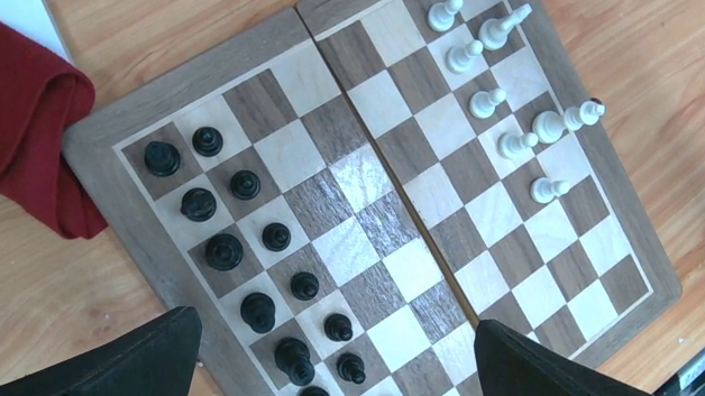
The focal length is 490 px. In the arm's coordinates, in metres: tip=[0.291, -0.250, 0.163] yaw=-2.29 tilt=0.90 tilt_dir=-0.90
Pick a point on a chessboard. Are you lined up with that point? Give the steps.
Chessboard: at (307, 190)
Going straight down, the gripper lands at: (287, 296)
Error right in the picture ≈ 0.009 m
Error up in the picture ≈ 0.058 m
Picture right, in the arm's axes = (cos(yaw), sin(yaw)) = (cos(-2.29), sin(-2.29)) = (-0.659, -0.752)
Picture up, in the arm's axes = (-sin(yaw), cos(yaw)) = (0.752, -0.659)
Move = error right * picture right + error up * picture up = 0.009 * (-0.659, -0.752) + 0.058 * (0.752, -0.659) = (0.038, -0.045) m
Target = tip + move = (0.291, -0.250) + (0.038, -0.045) = (0.329, -0.295) m
Distance to move = sqrt(0.038^2 + (-0.045)^2) = 0.059 m
Lined up (within 0.02 m)? 0.059 >= 0.02, so no
